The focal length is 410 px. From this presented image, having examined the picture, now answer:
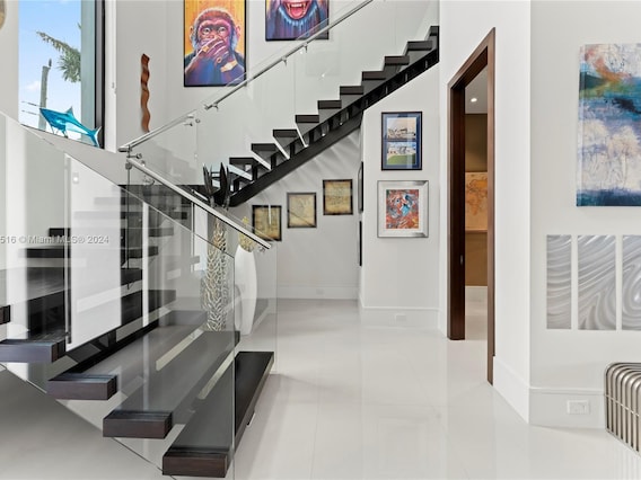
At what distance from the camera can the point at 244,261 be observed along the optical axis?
421 cm

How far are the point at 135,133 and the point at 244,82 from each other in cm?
216

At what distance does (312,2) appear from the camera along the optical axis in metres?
7.54

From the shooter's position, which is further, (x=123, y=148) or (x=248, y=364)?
(x=123, y=148)

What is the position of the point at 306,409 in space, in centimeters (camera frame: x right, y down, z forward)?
(-10, 120, 291)

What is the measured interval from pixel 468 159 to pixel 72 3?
6.46 m

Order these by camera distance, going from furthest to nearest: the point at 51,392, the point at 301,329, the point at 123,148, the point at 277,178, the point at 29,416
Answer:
the point at 277,178, the point at 301,329, the point at 123,148, the point at 29,416, the point at 51,392

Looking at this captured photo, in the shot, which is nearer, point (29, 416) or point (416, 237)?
point (29, 416)

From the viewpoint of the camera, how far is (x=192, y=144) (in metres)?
5.27

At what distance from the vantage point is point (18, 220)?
296cm

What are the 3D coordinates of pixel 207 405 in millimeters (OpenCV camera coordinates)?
(-575, 840, 2099)

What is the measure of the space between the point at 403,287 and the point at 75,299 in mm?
3908

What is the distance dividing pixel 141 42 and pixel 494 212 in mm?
6288

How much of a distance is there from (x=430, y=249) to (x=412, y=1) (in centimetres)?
349

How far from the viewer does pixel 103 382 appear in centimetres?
203

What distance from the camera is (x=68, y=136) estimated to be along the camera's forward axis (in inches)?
198

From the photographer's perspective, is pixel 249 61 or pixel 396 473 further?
pixel 249 61

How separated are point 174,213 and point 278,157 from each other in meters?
2.21

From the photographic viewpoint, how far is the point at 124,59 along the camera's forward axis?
624 centimetres

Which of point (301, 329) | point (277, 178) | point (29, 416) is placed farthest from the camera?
point (277, 178)

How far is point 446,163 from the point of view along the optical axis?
4.95 metres

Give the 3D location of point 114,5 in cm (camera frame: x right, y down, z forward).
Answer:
(-297, -339, 597)

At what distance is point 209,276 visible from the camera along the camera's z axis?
242 centimetres
